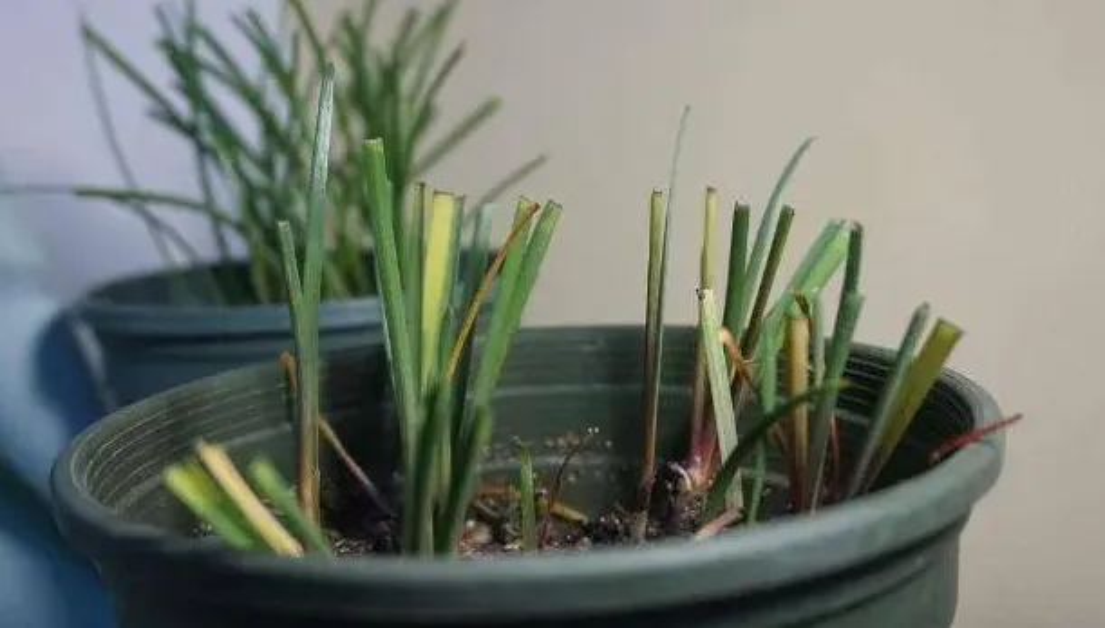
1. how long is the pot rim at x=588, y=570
About 0.205 meters
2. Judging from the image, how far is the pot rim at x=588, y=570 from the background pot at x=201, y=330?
About 0.355 meters
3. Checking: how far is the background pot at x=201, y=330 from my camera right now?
About 0.756 meters
